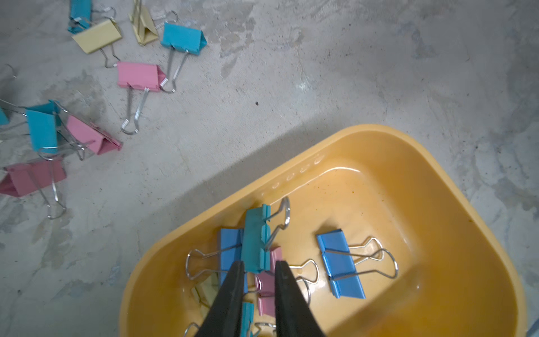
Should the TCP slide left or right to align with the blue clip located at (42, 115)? Left.
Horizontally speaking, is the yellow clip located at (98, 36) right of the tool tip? No.
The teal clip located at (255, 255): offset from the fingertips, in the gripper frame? 0.4 centimeters to the left / 3.7 centimeters down / 3.7 centimeters forward.
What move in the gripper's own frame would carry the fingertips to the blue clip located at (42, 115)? 22.5 centimeters to the left / 4.2 centimeters up / 13.2 centimeters forward.
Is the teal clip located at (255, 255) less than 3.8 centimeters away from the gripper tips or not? No.
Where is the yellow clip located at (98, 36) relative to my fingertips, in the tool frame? 20.9 centimeters to the left / 11.5 centimeters up / 22.3 centimeters forward.
